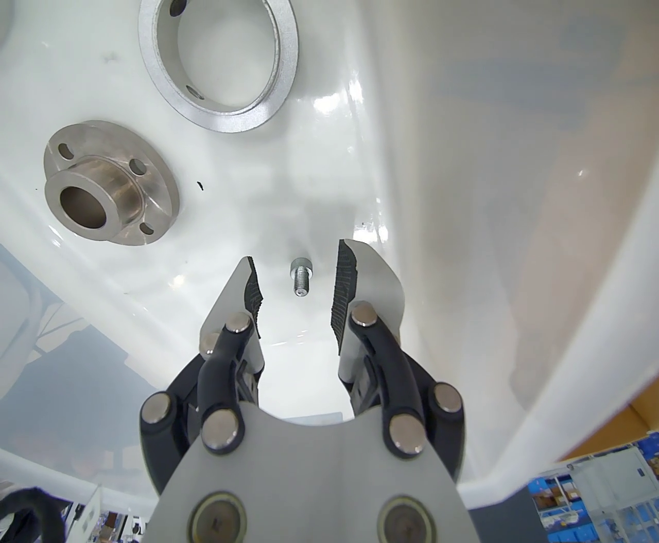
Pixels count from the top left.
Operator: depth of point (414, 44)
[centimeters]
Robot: 7.6 centimeters
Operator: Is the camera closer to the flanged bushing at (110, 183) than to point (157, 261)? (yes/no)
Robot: Yes
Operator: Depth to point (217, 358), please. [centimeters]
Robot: 7.5 centimeters
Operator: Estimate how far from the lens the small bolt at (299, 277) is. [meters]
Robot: 0.136 meters
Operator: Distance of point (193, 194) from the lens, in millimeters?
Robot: 117 millimeters
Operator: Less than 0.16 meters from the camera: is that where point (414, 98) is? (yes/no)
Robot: Yes
